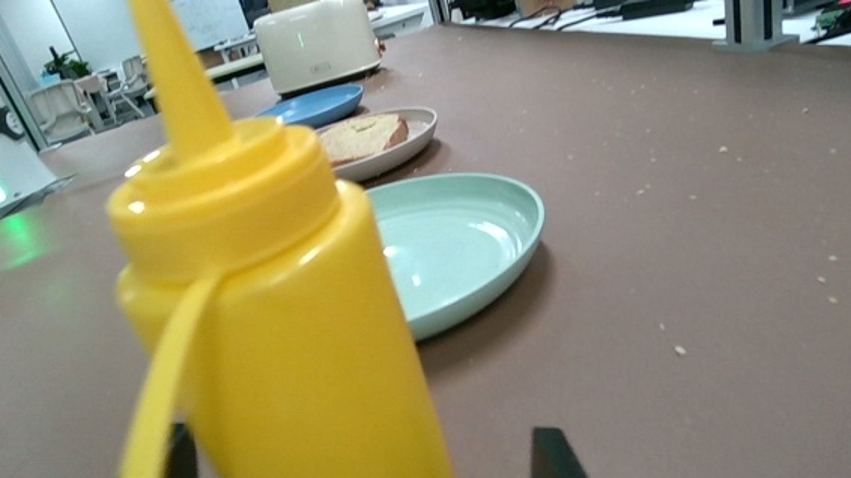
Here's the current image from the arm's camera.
**in gripper frame, up/down to the yellow squeeze bottle located at (284, 361)? [inches] Round it.**
2 inches up

